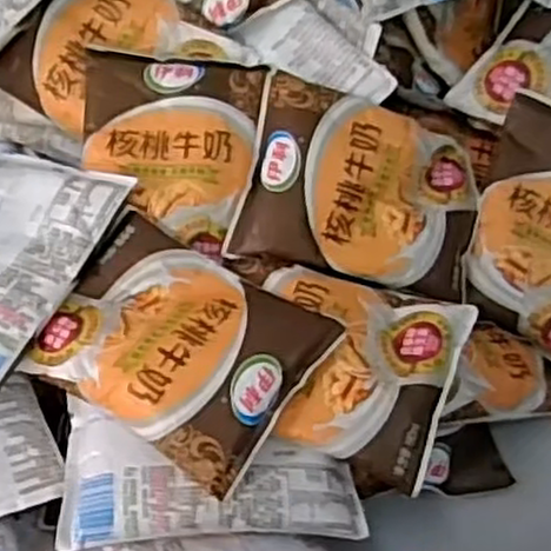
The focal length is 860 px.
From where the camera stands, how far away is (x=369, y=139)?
1.431 feet

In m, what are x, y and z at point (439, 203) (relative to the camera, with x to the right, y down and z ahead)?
(0.085, -0.037, 0.449)

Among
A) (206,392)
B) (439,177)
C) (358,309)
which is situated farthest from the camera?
(439,177)

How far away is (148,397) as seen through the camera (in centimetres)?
36.7

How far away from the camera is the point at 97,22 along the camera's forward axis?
45.9 centimetres

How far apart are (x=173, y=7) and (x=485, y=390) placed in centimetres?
25.5

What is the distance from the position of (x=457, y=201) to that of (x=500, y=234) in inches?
1.11

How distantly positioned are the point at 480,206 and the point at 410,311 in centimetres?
8.4

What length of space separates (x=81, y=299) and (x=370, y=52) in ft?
0.634

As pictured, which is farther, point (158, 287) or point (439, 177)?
point (439, 177)

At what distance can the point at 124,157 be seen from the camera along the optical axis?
44.2 cm

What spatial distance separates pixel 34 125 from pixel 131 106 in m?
0.071

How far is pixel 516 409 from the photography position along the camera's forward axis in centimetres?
42.8

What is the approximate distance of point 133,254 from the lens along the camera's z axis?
0.419 meters

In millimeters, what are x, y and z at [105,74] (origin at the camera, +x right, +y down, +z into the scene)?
(-88, -103, 446)

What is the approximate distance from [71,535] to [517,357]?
0.234 metres

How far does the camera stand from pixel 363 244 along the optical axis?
0.432 meters

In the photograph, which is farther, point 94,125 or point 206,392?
point 94,125

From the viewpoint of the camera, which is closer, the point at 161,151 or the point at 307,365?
the point at 307,365

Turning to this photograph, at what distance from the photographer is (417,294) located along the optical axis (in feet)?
1.430

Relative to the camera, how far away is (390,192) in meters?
0.440

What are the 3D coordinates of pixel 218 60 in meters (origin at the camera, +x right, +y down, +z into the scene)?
(-0.031, -0.115, 0.466)

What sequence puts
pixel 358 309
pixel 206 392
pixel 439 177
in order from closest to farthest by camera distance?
pixel 206 392
pixel 358 309
pixel 439 177
